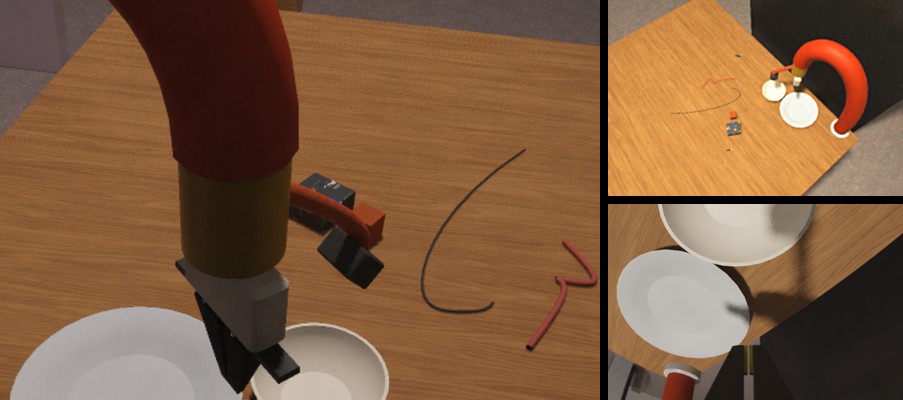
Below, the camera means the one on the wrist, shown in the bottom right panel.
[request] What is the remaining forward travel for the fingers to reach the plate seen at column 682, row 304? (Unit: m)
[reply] Roughly 0.086 meters
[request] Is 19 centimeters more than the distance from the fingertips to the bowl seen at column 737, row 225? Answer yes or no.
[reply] Yes
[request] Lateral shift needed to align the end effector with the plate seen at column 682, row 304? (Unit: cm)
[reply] Left 8.2 centimeters
